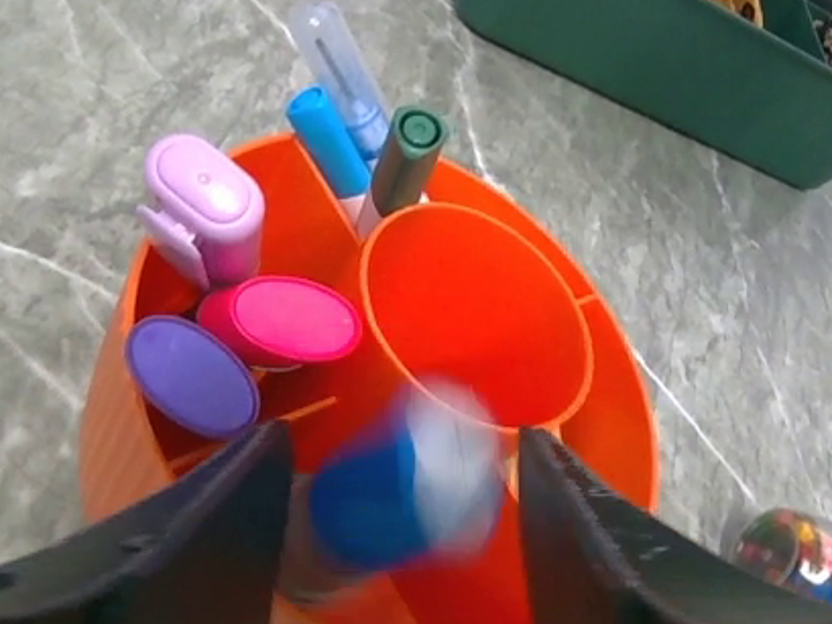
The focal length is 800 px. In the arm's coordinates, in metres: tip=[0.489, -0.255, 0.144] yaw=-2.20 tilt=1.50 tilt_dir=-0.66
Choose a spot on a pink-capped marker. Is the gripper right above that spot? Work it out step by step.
Pink-capped marker: pixel (283, 322)
Where the gripper would land: (400, 446)
Error right in the picture ~ -0.026 m
Error up in the picture ~ 0.018 m
Picture right, in the arm's axes = (cos(yaw), sin(yaw)) = (cos(-2.20), sin(-2.20)) = (-0.589, -0.808)
Picture up, in the arm's axes = (-sin(yaw), cos(yaw)) = (0.808, -0.589)
Move = error right * picture right + error up * picture up = -0.026 * (-0.589, -0.808) + 0.018 * (0.808, -0.589) = (0.030, 0.010) m
New position = tip + move = (0.489, -0.255) + (0.030, 0.010) = (0.519, -0.245) m
Distance to move = sqrt(0.030**2 + 0.010**2) = 0.032 m
Lined up (within 0.02 m)? 0.032 >= 0.02, so no
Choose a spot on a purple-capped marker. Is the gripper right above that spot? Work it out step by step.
Purple-capped marker: pixel (190, 377)
Where the gripper would land: (400, 446)
Error right in the picture ~ -0.039 m
Error up in the picture ~ 0.006 m
Picture right, in the arm's axes = (cos(yaw), sin(yaw)) = (cos(-2.20), sin(-2.20)) = (-0.589, -0.808)
Picture up, in the arm's axes = (-sin(yaw), cos(yaw)) = (0.808, -0.589)
Move = error right * picture right + error up * picture up = -0.039 * (-0.589, -0.808) + 0.006 * (0.808, -0.589) = (0.028, 0.028) m
New position = tip + move = (0.489, -0.255) + (0.028, 0.028) = (0.517, -0.227) m
Distance to move = sqrt(0.028**2 + 0.028**2) = 0.040 m
Lined up (within 0.02 m)? 0.040 >= 0.02, so no
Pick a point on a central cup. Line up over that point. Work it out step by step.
Central cup: pixel (468, 316)
Where the gripper would land: (400, 446)
Error right in the picture ~ 0.026 m
Error up in the picture ~ 0.055 m
Picture right, in the arm's axes = (cos(yaw), sin(yaw)) = (cos(-2.20), sin(-2.20)) = (-0.589, -0.808)
Picture up, in the arm's axes = (-sin(yaw), cos(yaw)) = (0.808, -0.589)
Move = error right * picture right + error up * picture up = 0.026 * (-0.589, -0.808) + 0.055 * (0.808, -0.589) = (0.029, -0.053) m
New position = tip + move = (0.489, -0.255) + (0.029, -0.053) = (0.518, -0.308) m
Distance to move = sqrt(0.029**2 + (-0.053)**2) = 0.060 m
Lined up already (within 0.02 m)? 0.060 >= 0.02, so no
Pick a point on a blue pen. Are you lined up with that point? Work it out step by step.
Blue pen: pixel (326, 137)
Where the gripper would land: (400, 446)
Error right in the picture ~ -0.019 m
Error up in the picture ~ 0.091 m
Picture right, in the arm's axes = (cos(yaw), sin(yaw)) = (cos(-2.20), sin(-2.20)) = (-0.589, -0.808)
Picture up, in the arm's axes = (-sin(yaw), cos(yaw)) = (0.808, -0.589)
Move = error right * picture right + error up * picture up = -0.019 * (-0.589, -0.808) + 0.091 * (0.808, -0.589) = (0.085, -0.038) m
New position = tip + move = (0.489, -0.255) + (0.085, -0.038) = (0.574, -0.293) m
Distance to move = sqrt(0.085**2 + (-0.038)**2) = 0.093 m
Lined up (within 0.02 m)? 0.093 >= 0.02, so no
